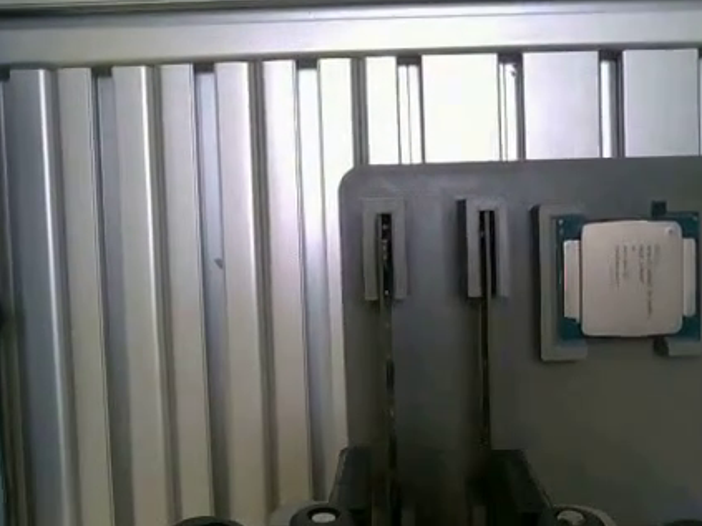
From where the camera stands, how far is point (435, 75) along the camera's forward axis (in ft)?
0.837

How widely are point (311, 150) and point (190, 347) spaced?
0.301 ft

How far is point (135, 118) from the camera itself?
0.260 m

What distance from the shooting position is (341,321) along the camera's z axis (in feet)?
0.845

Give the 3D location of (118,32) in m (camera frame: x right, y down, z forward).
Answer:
(-0.091, -0.090, 0.260)

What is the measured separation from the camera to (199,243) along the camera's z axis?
26.2cm

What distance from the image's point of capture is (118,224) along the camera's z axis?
0.263 meters

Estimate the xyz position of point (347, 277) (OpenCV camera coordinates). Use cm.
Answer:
(-0.1, 0.6, 25.3)

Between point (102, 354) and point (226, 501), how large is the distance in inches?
3.04

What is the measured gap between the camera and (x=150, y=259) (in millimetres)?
262

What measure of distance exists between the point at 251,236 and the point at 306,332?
0.044m

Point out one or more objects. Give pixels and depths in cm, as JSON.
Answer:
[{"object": "ribbed aluminium table", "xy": [183, 281], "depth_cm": 26.2}, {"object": "CPU", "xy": [629, 281], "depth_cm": 23.3}]

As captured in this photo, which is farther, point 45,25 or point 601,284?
point 45,25

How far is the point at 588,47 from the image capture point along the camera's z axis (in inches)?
9.98

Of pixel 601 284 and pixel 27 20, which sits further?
pixel 27 20

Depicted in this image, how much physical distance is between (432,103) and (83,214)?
0.144 meters

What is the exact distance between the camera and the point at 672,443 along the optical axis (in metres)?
0.247
